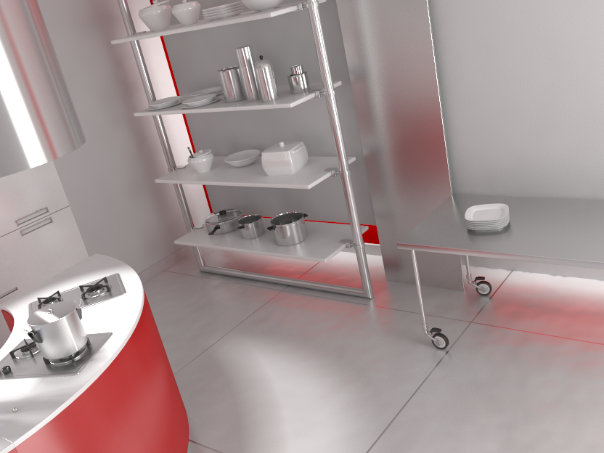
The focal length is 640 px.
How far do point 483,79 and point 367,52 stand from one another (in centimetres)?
73

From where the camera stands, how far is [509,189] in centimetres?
378

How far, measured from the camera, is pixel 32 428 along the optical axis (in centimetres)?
222

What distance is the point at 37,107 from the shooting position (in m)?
2.42

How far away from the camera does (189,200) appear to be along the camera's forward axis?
19.2 ft

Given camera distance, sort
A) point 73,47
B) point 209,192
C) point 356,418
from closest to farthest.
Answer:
point 356,418 → point 73,47 → point 209,192

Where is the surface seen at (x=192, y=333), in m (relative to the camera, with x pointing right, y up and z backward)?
(-0.76, -0.74, -4.47)

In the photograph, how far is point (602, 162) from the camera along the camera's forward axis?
134 inches

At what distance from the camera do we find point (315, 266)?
505 centimetres

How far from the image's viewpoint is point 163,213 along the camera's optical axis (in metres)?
5.63

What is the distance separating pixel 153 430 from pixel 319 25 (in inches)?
93.1

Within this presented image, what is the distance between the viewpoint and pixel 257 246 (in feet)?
15.0

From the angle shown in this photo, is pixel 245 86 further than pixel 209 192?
No

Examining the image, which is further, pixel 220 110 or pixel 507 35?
pixel 220 110

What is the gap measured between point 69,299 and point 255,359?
125cm

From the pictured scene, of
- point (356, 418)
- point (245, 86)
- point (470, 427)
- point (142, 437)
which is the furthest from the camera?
point (245, 86)

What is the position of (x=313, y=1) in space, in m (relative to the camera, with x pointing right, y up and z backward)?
(0.07, 1.27, -3.68)

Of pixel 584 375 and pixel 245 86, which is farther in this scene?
pixel 245 86

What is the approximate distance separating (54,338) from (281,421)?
1.33 metres

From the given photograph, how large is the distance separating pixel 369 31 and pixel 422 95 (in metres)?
0.49

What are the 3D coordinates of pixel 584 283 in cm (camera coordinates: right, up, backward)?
(177, -36, -397)

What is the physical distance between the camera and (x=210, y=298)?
4932 mm

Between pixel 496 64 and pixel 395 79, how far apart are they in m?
0.61
